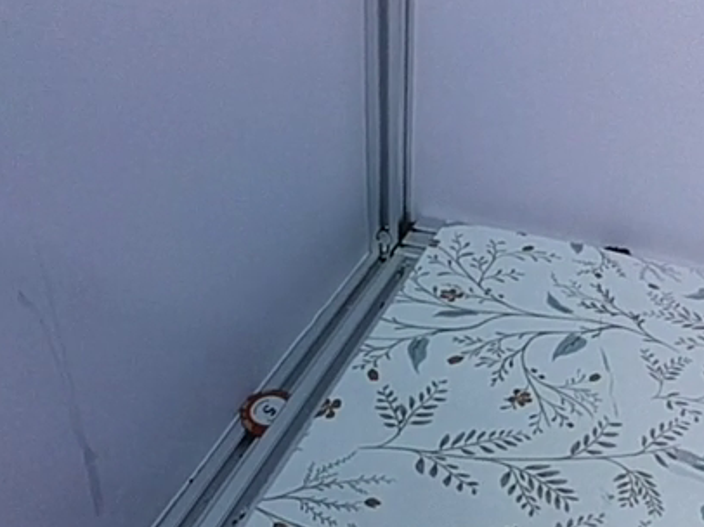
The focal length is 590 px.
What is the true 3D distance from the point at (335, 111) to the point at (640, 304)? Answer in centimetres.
about 26.3 centimetres
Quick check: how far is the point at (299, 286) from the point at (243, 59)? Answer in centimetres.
about 17.5 centimetres
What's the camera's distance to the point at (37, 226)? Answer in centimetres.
about 20.9 centimetres
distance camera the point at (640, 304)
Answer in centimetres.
about 38.5 centimetres
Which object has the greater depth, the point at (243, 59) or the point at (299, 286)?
the point at (299, 286)
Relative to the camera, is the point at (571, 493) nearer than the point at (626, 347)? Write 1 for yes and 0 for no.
1
